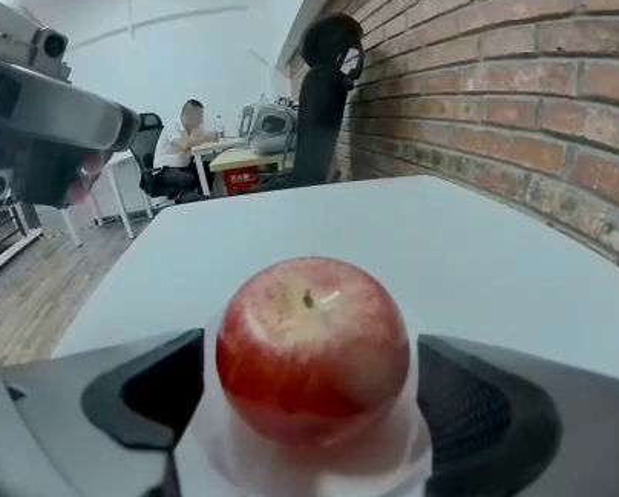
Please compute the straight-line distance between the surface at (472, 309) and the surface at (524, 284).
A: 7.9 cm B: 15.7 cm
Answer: A
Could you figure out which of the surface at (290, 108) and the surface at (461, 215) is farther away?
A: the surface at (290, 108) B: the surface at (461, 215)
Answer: A
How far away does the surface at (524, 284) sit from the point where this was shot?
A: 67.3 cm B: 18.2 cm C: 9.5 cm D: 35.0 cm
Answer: B
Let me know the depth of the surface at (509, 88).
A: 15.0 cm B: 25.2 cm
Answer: B
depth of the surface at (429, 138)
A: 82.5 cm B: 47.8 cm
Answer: B
